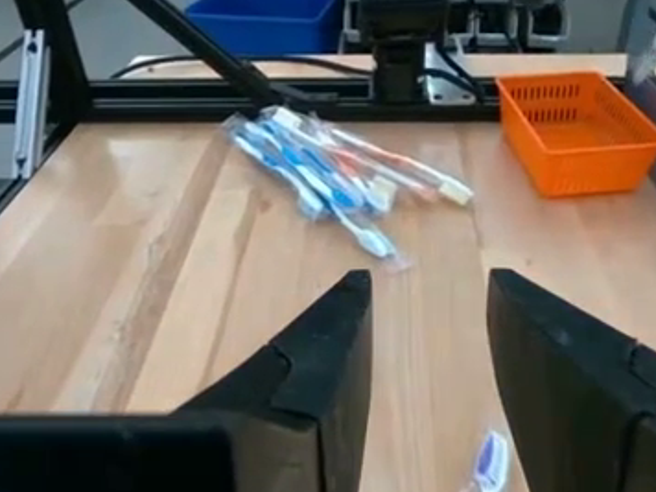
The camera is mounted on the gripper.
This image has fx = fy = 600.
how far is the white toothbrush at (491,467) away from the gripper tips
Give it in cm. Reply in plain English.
The white toothbrush at (491,467) sits 26.1 centimeters from the gripper's fingertips.
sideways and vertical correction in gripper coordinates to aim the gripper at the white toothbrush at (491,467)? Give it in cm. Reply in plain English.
In the tool frame, pointing the fingers straight at the white toothbrush at (491,467) calls for a shift of 5.6 centimeters right and 20.1 centimeters down.
